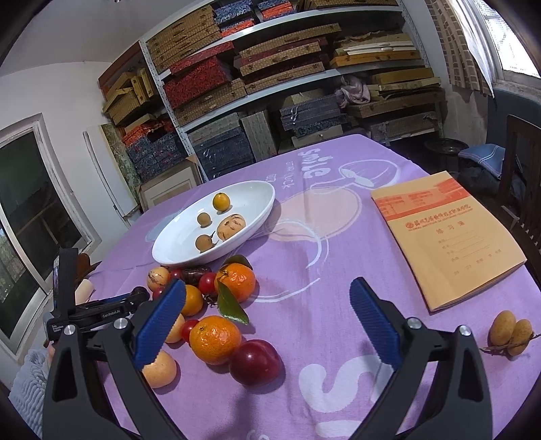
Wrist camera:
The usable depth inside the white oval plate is 3.1cm.
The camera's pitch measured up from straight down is 61°.
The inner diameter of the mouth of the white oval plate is 24.5cm.
